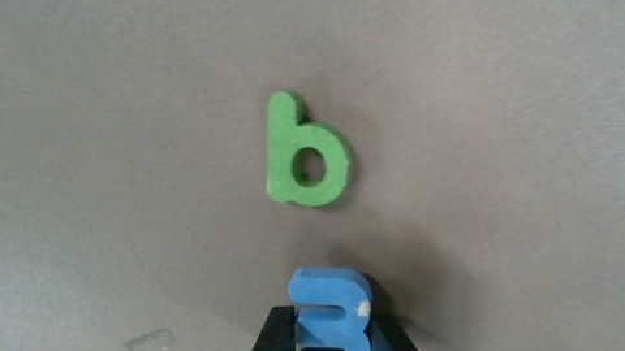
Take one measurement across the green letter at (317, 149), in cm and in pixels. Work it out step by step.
True span: about 2.3 cm
Edge pixels: (269, 148), (350, 150)
Span in pixels = sqrt((350 - 269)^2 + (150 - 148)^2) = 81 px
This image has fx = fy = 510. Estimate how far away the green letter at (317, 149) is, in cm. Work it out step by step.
Distance from the camera = focal length * true span / span in pixels = 510 * 2.3 / 81 = 14.5 cm
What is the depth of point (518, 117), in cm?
14.0
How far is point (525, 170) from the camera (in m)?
0.143
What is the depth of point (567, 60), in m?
0.135
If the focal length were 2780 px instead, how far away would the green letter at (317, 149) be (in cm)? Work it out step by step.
Distance from the camera = focal length * true span / span in pixels = 2780 * 2.3 / 81 = 78.9 cm
